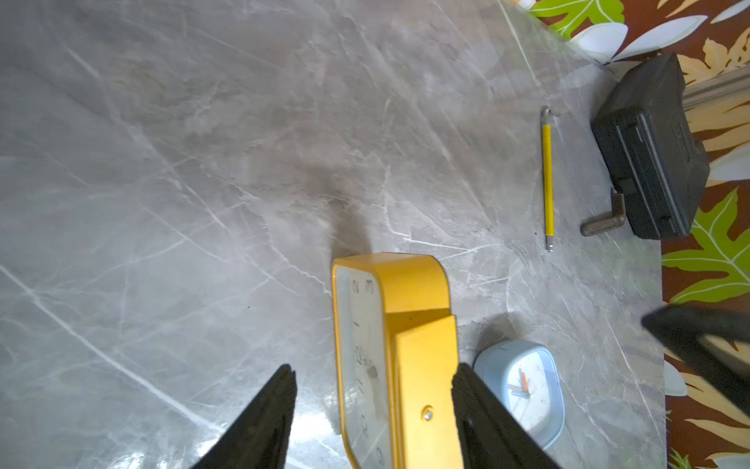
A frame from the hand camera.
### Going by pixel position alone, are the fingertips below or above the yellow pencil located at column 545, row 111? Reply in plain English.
The fingertips appear below the yellow pencil located at column 545, row 111 in the photo.

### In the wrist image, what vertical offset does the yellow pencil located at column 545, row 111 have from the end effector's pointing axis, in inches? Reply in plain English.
Relative to where the jaws point in the wrist view, the yellow pencil is 2.5 inches up.

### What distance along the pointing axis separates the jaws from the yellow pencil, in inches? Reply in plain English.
Measured along the approach axis, the fingertips are short of the yellow pencil by 13.0 inches.

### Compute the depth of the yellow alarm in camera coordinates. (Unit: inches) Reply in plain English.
The camera is separated from the yellow alarm by 5.1 inches.

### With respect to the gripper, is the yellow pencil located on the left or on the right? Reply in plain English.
For alignment with the yellow pencil, the direction of travel is right.

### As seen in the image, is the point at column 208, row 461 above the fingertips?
No.

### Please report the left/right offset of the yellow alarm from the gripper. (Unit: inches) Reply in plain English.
With respect to the gripper tips, the lateral displacement of the yellow alarm is 0.5 inches right.

